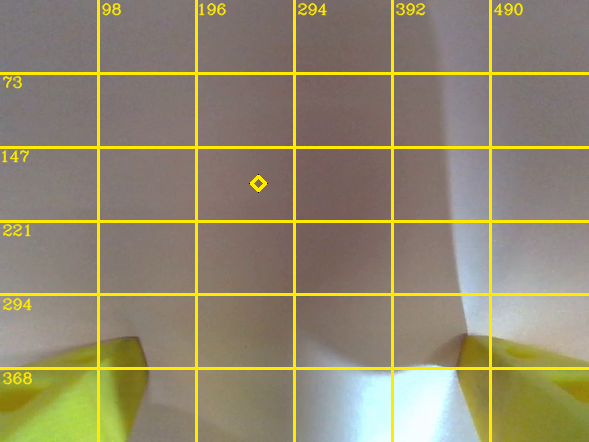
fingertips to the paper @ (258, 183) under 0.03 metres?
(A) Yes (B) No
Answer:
(B) No
